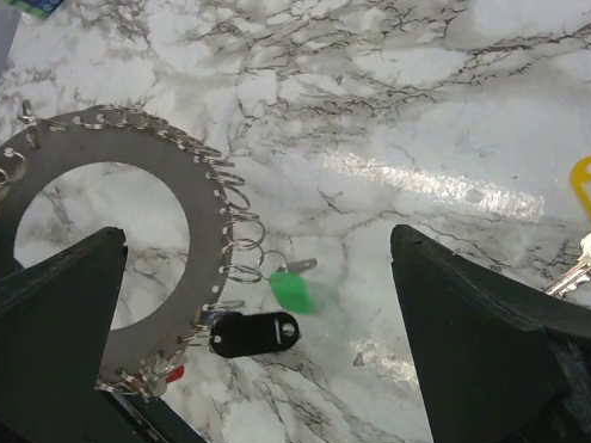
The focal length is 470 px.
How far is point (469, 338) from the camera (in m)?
0.089
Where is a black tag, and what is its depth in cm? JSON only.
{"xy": [238, 336], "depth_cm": 24.9}
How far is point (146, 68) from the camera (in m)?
0.478
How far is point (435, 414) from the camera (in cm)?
10.9
